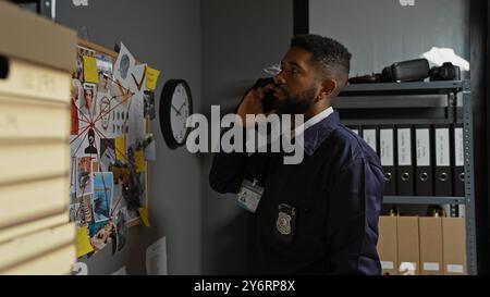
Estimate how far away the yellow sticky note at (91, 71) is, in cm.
116.0
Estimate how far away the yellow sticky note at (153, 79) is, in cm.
156.2
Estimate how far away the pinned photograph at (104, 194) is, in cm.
122.8
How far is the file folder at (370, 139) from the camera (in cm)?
183.1
